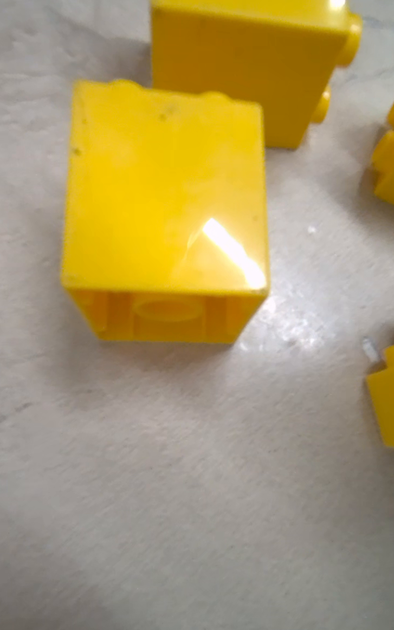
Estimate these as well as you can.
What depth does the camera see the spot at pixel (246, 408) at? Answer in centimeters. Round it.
9

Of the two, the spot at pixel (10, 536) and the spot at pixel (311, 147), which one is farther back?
spot at pixel (311, 147)

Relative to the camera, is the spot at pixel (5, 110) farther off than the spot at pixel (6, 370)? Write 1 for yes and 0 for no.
1

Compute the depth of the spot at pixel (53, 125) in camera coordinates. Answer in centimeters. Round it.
11

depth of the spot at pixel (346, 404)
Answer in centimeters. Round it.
9

